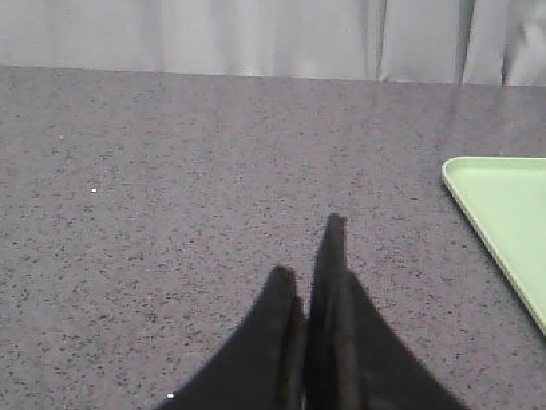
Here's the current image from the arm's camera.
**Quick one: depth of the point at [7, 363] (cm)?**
36.5 cm

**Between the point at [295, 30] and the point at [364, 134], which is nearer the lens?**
the point at [364, 134]

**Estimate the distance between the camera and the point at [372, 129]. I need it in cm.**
67.2 cm

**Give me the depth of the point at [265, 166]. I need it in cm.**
58.2 cm

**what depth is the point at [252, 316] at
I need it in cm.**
10.3 cm

